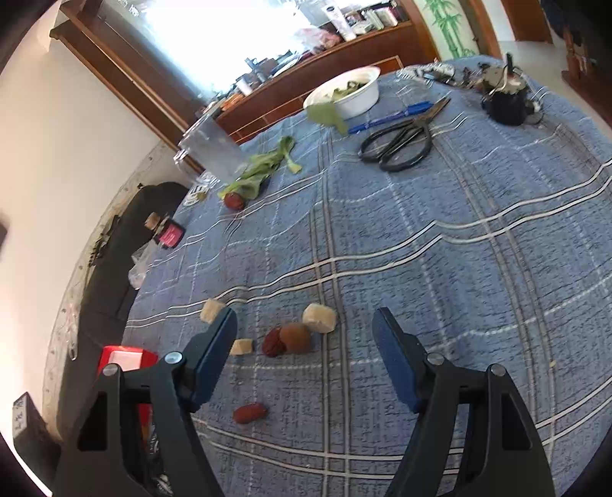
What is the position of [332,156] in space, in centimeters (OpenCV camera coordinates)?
(4.0, -13.4, 30.5)

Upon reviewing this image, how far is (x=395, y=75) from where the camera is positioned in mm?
342

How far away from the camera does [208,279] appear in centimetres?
31.3

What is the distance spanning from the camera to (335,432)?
12.5 cm

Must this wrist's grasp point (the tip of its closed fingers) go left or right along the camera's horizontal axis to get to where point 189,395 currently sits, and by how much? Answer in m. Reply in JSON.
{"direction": "left", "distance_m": 0.039}

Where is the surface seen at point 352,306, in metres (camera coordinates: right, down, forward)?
(0.038, 0.041, 0.174)

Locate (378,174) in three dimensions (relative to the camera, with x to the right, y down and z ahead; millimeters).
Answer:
(82, -86, 239)

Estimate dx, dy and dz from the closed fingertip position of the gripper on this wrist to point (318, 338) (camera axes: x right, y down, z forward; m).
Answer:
(0.010, 0.031, 0.047)

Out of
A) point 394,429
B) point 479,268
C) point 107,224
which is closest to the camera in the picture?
point 394,429

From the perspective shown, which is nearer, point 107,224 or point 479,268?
point 479,268

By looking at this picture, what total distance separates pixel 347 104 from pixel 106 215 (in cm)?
152.2

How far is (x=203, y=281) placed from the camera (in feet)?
1.05

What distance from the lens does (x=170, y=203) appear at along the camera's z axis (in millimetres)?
1225

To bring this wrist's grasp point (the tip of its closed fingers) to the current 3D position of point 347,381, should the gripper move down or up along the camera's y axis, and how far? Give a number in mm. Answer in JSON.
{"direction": "down", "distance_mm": 53}

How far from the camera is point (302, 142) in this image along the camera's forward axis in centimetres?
38.9

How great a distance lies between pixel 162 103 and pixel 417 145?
135.1 cm

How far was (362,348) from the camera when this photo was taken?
0.499 ft

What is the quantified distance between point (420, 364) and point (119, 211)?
1.66 metres

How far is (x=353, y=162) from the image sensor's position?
272 mm

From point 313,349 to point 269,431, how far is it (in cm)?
8.1

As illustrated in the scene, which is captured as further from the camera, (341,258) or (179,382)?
(341,258)

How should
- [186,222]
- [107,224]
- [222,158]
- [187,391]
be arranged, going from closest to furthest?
1. [187,391]
2. [222,158]
3. [186,222]
4. [107,224]

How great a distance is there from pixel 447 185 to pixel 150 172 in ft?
5.67

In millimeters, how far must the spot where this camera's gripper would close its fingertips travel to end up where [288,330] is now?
49

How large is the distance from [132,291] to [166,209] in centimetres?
51.3

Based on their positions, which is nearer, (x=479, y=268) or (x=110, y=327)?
(x=479, y=268)

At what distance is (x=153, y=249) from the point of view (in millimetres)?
864
